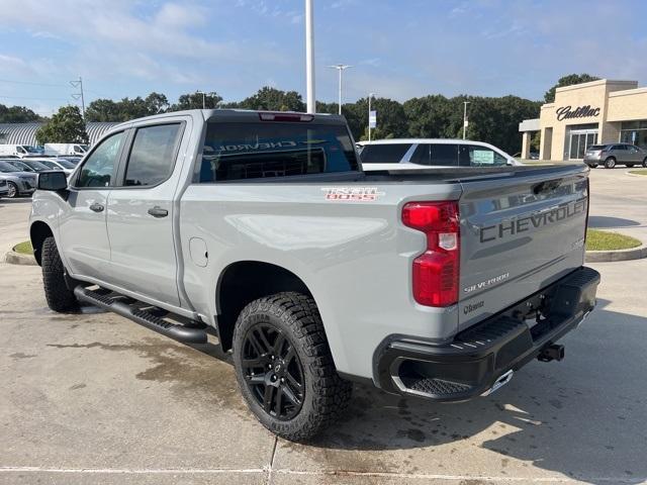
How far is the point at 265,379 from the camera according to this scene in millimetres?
3316

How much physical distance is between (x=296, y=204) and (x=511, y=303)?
128 cm

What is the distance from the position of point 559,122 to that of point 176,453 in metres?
56.7

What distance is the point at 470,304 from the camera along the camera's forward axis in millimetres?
2615

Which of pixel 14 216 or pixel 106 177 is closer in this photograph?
pixel 106 177

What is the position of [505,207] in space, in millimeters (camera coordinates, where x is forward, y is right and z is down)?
(2760, 921, -176)

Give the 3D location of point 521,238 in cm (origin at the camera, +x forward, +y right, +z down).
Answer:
(291, 105, -2)

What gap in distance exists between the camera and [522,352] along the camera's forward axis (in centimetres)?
281

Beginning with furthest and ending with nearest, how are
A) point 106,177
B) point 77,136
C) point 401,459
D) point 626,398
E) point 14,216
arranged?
point 77,136, point 14,216, point 106,177, point 626,398, point 401,459

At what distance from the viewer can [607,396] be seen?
382 cm

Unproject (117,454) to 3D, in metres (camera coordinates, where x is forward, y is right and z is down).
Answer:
(3.19, -1.20, 1.24)

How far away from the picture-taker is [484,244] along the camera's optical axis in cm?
262

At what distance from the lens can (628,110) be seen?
43.5 meters

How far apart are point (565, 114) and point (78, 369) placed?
54885mm

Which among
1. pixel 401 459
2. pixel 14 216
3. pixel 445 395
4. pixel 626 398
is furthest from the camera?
pixel 14 216

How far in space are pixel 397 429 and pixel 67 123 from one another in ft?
224

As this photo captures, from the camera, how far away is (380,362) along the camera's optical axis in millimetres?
2637

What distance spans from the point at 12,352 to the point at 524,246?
4380mm

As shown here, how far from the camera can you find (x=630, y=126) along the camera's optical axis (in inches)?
1758

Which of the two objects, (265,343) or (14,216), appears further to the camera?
(14,216)

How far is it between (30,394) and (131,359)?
0.84 meters

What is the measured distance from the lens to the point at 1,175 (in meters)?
21.5
